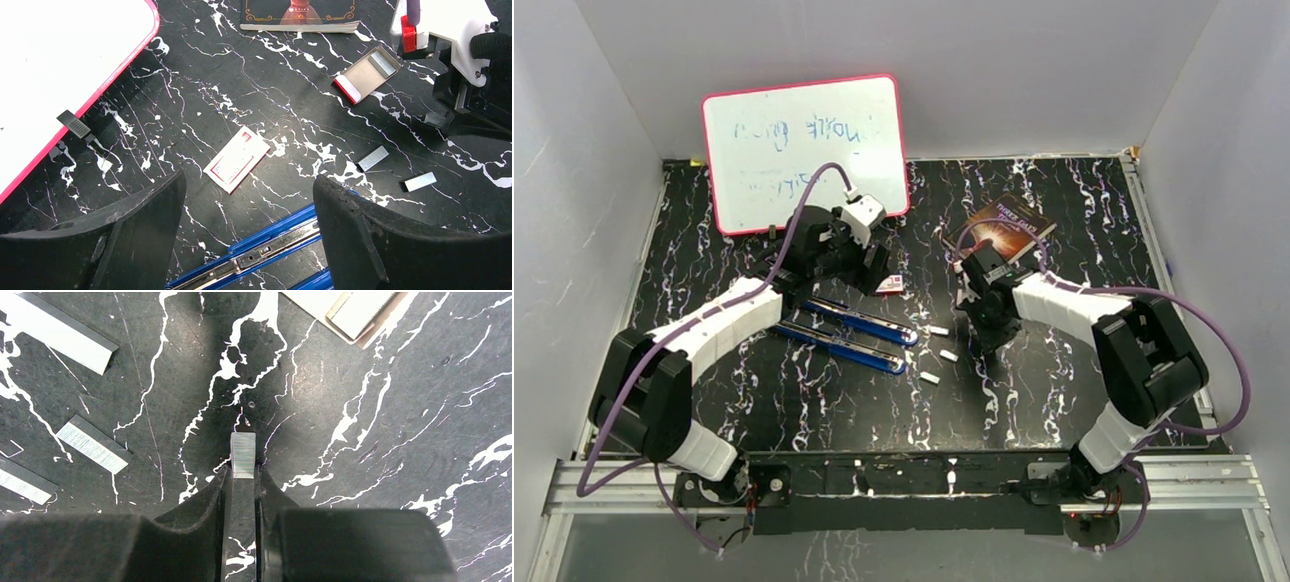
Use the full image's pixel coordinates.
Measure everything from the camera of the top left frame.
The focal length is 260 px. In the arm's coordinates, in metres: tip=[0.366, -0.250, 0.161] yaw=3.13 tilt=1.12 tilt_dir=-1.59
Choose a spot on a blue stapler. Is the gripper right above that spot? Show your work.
Blue stapler: at (265, 241)
Spot straight below the gripper: (246, 193)
Offset right in the picture ≈ 0.020 m
Offset up in the picture ≈ -0.048 m
Picture right, in the arm's axes = (cos(yaw), sin(yaw)) = (cos(3.13), sin(3.13)) = (-1.000, 0.012)
Picture up, in the arm's axes = (-sin(yaw), cos(yaw)) = (-0.012, -1.000)
Move = offset right * picture right + offset up * picture up = 0.020 * (-1.000, 0.012) + (-0.048) * (-0.012, -1.000) = (-0.019, 0.048) m
Target = tip + move = (0.366, -0.250) + (-0.019, 0.048) = (0.347, -0.202) m
Length of the move = sqrt((-0.019)^2 + 0.048^2) = 0.052 m
Lined up (within 0.02 m)? 0.052 >= 0.02, so no
